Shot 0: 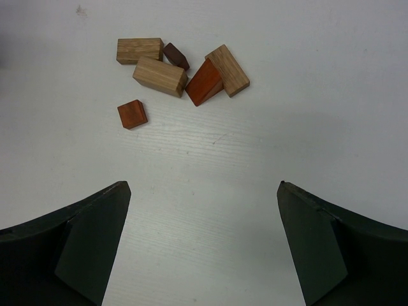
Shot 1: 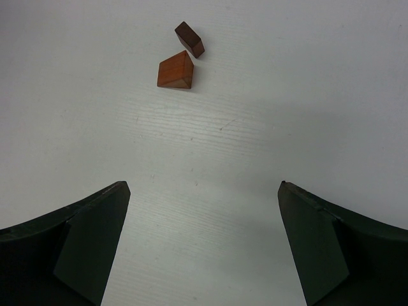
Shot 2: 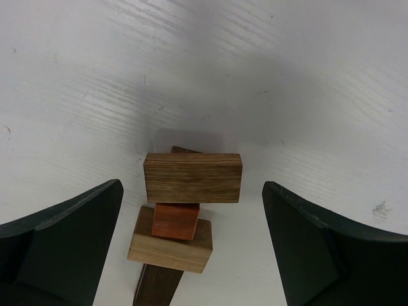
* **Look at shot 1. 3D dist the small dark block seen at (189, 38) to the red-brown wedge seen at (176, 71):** 4 centimeters
